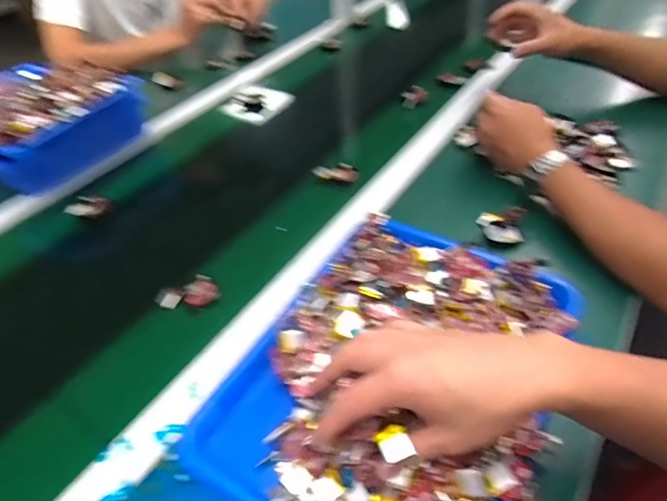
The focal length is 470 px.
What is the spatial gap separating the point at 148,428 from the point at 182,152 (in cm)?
52.1

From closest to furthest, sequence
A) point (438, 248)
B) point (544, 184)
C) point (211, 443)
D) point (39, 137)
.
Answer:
point (211, 443) < point (438, 248) < point (544, 184) < point (39, 137)

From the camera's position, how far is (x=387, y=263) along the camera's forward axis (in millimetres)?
482

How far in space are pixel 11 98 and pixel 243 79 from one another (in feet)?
1.498

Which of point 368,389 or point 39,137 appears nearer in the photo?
point 368,389

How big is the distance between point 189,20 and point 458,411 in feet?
3.176

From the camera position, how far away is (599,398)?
28.2 cm

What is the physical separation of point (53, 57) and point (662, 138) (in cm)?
112.5

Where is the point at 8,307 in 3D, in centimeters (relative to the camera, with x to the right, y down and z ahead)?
(-41.5, 7.3, 59.9)

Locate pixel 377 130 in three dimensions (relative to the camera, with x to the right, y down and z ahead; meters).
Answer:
(0.125, -0.345, 1.343)

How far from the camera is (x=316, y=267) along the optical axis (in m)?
0.516

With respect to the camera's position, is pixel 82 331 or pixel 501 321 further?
pixel 82 331

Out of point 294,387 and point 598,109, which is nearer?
point 294,387

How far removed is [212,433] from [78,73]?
619 mm

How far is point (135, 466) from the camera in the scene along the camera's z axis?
0.386 metres

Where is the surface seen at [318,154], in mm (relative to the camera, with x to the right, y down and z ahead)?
(-45, -281, 1366)

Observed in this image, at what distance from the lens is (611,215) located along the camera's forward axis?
0.489 metres

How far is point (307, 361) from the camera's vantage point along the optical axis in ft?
1.336

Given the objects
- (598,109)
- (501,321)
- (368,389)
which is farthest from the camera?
(598,109)

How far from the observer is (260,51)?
1097 mm

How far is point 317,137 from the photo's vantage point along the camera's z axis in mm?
1347

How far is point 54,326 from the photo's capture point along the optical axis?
24.68 inches

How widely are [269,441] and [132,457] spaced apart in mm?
119
